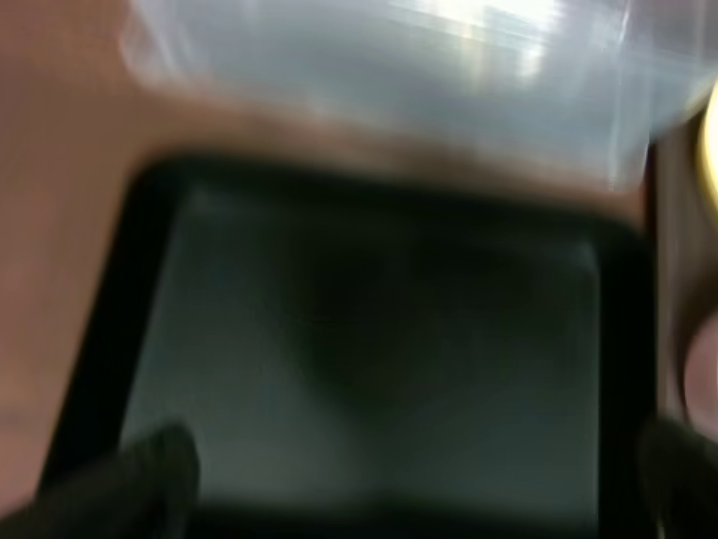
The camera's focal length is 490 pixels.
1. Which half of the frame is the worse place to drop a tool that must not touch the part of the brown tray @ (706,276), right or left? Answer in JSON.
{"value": "right"}
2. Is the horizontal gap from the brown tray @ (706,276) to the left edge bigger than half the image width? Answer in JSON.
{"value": "yes"}
